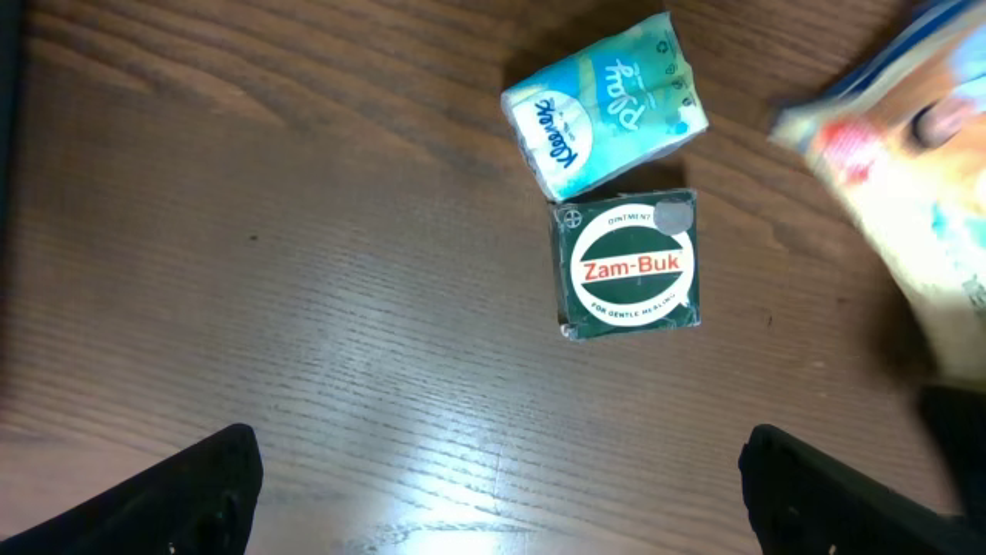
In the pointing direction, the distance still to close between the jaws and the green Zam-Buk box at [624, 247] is 14cm.
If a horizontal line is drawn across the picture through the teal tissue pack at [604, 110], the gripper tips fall below it.
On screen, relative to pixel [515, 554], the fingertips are higher.
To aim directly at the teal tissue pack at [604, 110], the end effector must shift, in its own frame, up.
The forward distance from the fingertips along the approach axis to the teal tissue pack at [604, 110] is 14cm.
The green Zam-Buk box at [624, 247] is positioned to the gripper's right.
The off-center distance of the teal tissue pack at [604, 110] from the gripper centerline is 4cm right.
